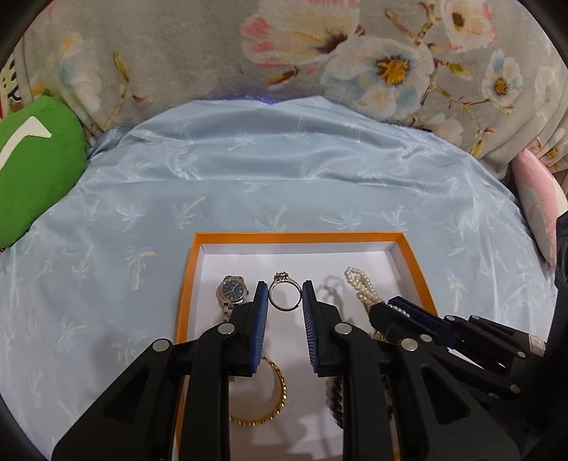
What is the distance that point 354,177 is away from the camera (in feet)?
0.969

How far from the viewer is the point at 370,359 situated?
5.9cm

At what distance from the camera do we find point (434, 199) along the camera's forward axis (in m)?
0.292

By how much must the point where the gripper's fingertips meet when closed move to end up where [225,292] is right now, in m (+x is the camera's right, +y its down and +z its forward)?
(-0.049, 0.017, 0.044)

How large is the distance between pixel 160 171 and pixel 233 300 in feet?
0.731

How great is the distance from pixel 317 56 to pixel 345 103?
113mm

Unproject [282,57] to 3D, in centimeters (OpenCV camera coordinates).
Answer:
(-0.2, -27.6, 27.0)

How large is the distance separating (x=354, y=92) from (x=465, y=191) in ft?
0.920

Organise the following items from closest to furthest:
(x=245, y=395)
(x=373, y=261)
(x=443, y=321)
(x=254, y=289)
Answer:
(x=443, y=321) < (x=245, y=395) < (x=254, y=289) < (x=373, y=261)

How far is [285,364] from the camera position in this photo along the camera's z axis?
0.145m

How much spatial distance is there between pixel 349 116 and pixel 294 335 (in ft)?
1.059

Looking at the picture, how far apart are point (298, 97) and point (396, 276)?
329 mm

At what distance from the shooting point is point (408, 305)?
0.408ft

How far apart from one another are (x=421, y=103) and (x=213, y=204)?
447mm

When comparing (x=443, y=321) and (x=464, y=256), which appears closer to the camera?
(x=443, y=321)

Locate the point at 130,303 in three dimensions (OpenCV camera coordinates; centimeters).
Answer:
(-14.4, 6.8, 15.9)

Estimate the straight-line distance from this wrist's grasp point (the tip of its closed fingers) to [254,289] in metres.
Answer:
0.062

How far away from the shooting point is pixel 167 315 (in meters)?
0.160

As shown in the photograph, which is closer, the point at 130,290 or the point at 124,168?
the point at 130,290

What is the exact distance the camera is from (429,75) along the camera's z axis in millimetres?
266

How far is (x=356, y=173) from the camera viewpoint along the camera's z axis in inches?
11.64

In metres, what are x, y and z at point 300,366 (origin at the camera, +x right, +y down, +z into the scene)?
(0.013, 0.105, 0.145)

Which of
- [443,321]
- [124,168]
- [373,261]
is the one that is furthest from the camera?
[124,168]

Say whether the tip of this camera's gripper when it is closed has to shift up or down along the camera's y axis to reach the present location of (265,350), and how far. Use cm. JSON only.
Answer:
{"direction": "down", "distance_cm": 5.9}

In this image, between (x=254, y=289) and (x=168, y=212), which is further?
(x=168, y=212)

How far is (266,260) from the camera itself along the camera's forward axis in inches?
8.02

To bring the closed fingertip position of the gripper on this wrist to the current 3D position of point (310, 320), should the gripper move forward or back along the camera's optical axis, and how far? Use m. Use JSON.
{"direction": "back", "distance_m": 0.043}
